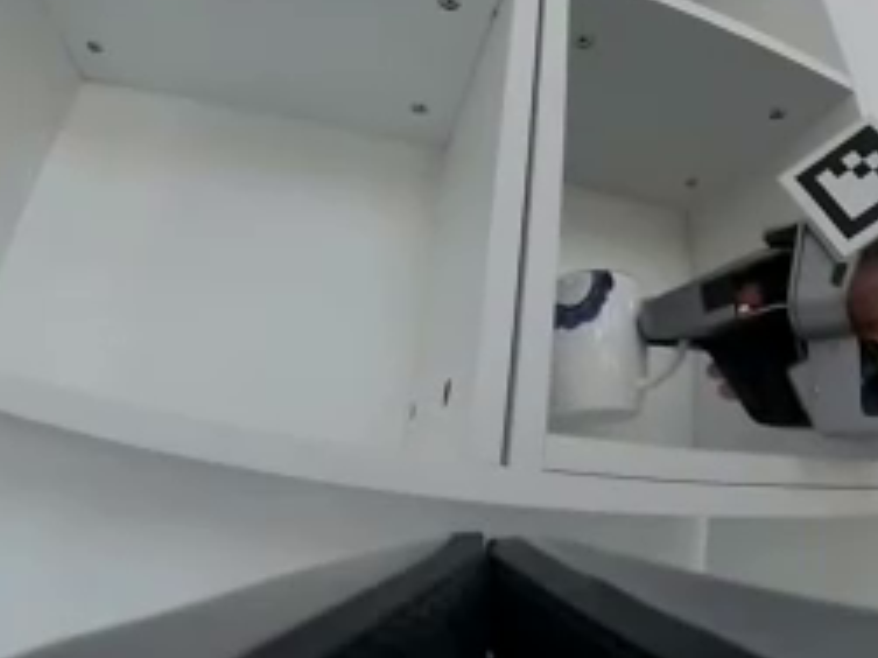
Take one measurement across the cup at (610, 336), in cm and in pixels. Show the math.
True size ≈ 9.7 cm
Edge pixels: (610, 271), (610, 418)
Apparent size = 418 - 271 = 147 px
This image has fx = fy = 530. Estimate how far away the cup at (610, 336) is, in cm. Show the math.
Distance = focal length * true size / apparent size = 530 * 9.7 / 147 = 35.0 cm
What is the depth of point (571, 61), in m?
0.390
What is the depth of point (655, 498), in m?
0.216
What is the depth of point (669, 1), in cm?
32.9
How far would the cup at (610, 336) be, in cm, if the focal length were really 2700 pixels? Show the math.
Distance = focal length * true size / apparent size = 2700 * 9.7 / 147 = 178.2 cm
